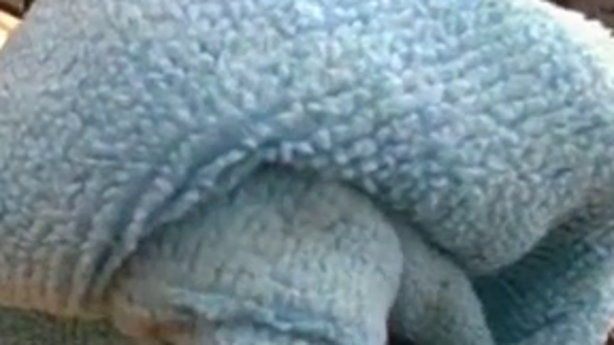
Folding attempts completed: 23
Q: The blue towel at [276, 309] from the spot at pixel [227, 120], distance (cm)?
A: 2.0 centimeters.
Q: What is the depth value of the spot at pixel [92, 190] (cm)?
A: 7.2 centimeters.
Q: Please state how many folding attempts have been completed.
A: A total of 23 folding attempts have been completed.
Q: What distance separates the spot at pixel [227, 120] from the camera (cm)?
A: 7.2 centimeters.
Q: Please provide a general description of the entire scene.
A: The photograph is a close view of a soft, light blue fabric with a looped, towel-like texture. The fabric is folded and bunched, with an arched fold above a rounded bulge near the bottom. It fills nearly the entire frame, leaving only small areas of background visible at the edges.
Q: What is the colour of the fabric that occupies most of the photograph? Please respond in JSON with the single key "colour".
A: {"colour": "light blue"}
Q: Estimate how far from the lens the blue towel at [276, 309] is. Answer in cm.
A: 7.1 centimeters.
